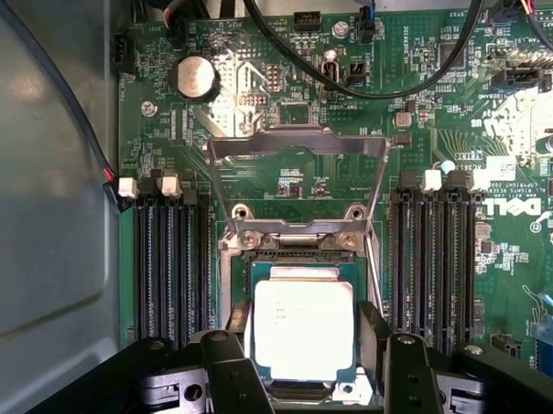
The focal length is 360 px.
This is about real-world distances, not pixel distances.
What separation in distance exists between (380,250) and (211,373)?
10.9 cm

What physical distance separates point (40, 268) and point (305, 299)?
10.0 cm

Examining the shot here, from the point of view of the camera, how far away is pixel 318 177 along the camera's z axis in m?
0.174

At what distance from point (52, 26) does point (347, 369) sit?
17.7 centimetres

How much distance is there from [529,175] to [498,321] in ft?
0.230

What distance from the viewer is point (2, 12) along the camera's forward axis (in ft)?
0.374

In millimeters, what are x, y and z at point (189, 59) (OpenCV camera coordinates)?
(-42, -71, 174)

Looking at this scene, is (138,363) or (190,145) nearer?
(138,363)

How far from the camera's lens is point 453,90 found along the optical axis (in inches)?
6.66

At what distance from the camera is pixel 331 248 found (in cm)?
16.8

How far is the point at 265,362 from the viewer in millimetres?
143

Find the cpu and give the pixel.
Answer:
(305, 325)

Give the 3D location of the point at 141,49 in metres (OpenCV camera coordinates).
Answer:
(-0.068, -0.079, 0.181)

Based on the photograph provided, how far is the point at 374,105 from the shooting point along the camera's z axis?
6.77 inches

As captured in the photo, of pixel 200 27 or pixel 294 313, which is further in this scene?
pixel 200 27

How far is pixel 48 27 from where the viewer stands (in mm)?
136

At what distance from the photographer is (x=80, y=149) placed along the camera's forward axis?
0.154m

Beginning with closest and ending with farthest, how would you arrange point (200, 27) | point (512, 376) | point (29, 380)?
point (512, 376) < point (29, 380) < point (200, 27)
